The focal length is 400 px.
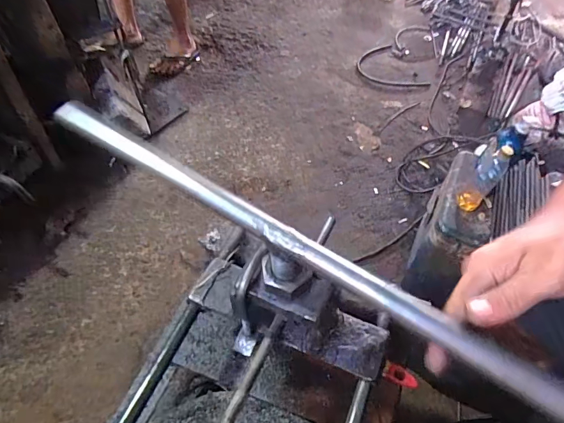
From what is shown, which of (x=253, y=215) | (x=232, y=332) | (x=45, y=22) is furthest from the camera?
(x=45, y=22)

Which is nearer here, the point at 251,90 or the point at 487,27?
the point at 251,90

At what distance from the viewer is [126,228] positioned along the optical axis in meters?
1.35

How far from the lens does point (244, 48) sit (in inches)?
77.31

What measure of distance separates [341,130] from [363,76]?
0.39 m

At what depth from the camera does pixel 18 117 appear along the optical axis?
1278mm

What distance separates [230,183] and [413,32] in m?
1.35

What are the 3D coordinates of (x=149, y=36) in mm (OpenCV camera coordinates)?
(-607, -820, 1932)

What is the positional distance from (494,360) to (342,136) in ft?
4.70

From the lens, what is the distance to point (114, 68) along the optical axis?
1544 mm

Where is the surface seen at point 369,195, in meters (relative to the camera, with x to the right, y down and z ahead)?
(0.324, -0.060, 1.454)

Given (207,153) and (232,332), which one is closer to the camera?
(232,332)

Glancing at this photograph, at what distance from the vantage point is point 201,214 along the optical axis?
1.39m

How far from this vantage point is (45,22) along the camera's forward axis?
1.20 m

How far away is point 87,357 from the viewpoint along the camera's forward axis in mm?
1113

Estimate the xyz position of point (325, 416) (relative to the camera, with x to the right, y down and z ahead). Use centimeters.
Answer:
(5.1, 23.6, 46.1)

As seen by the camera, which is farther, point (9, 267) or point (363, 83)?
point (363, 83)

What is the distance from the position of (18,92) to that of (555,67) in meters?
2.28

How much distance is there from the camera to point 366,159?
1552mm

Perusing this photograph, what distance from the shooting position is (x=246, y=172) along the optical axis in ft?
4.91

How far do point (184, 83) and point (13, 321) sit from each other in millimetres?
1100

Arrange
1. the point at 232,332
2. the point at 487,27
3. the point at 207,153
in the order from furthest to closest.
the point at 487,27 > the point at 207,153 > the point at 232,332

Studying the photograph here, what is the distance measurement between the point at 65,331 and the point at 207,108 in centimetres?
96.8
